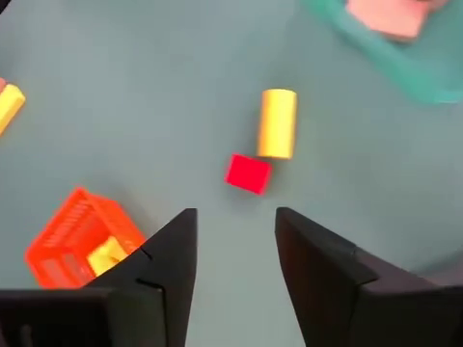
Measuring in pixels up from the bottom edge of the photo, is the red block near (x=249, y=170) at a greater height than the yellow cylinder near (x=279, y=104)? No.
Using screen coordinates where y increases downward, is the dy needed to move a cursor from the yellow cylinder near (x=279, y=104) to the red block near (x=249, y=170) negative or positive? Positive.
